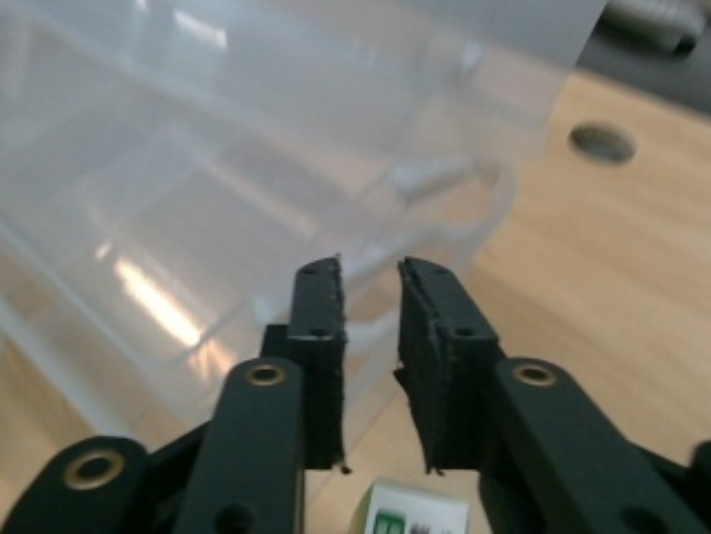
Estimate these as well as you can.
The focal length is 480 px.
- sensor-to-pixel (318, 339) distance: 7.7 centimeters
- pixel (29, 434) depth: 23.1 centimeters
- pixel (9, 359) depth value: 25.4 centimeters
